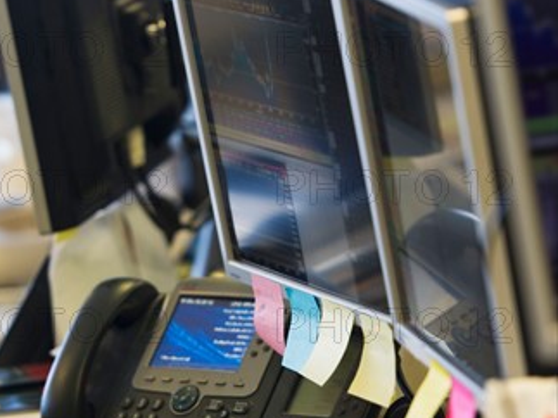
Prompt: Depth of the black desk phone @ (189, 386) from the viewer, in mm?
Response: 2591 mm or so.

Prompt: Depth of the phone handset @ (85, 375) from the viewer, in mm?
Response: 2609 mm or so.

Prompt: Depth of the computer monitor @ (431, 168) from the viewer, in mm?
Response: 2084 mm or so.

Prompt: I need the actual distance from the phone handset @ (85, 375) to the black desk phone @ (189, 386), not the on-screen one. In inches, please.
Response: Just about 4.0 in.

